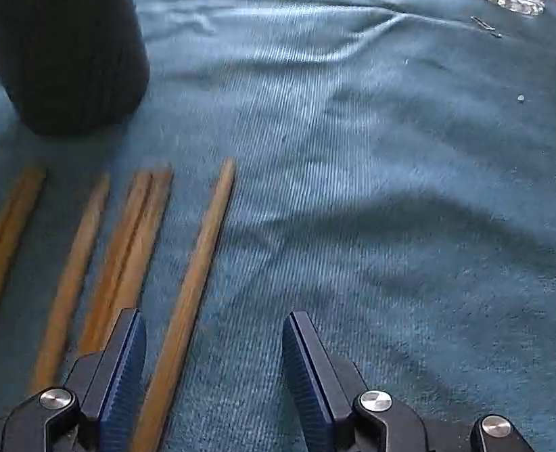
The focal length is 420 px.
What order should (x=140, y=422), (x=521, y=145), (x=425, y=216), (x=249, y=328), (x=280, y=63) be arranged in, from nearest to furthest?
(x=140, y=422) → (x=249, y=328) → (x=425, y=216) → (x=521, y=145) → (x=280, y=63)

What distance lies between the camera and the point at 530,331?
131mm

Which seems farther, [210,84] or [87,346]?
[210,84]

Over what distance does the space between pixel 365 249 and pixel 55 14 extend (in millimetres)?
148

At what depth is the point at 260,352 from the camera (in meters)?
0.128

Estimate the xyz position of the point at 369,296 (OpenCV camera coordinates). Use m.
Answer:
(0.032, 0.024, 0.139)

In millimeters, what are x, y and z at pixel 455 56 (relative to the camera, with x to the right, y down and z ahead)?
(111, -100, 221)

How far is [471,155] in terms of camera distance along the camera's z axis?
0.580 feet

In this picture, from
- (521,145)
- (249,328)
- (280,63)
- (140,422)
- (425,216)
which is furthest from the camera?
(280,63)

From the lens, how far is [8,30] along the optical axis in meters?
0.124

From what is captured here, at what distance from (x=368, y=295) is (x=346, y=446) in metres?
0.070

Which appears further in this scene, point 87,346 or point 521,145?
point 521,145

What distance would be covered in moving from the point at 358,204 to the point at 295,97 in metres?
0.067

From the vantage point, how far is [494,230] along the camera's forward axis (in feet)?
0.509

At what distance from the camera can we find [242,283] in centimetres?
14.1

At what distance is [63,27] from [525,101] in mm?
239

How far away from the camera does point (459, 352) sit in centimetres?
12.8

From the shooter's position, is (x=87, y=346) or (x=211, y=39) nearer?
(x=87, y=346)

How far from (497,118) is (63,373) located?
0.744 feet

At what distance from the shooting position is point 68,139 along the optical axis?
17.7 cm

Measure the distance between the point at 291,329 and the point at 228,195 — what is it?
0.065m

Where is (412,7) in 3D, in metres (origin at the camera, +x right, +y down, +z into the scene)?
(0.101, -0.151, 0.254)

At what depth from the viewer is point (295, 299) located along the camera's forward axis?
13.8 cm
